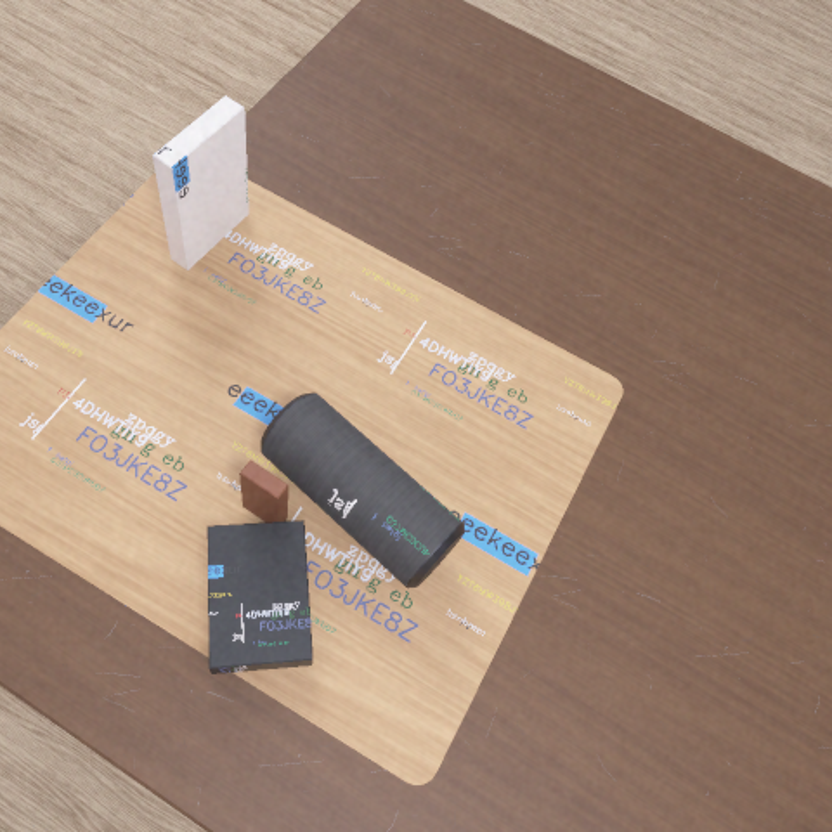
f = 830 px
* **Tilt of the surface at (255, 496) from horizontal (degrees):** 90
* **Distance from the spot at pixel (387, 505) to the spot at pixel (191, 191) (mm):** 248
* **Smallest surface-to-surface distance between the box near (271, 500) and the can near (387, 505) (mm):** 13
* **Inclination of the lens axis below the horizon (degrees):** 62
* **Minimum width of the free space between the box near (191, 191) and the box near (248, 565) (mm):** 206
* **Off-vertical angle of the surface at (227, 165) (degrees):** 0
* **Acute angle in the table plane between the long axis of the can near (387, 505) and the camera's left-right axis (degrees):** 41
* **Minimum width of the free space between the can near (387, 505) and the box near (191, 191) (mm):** 148
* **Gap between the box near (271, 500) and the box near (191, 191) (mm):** 183
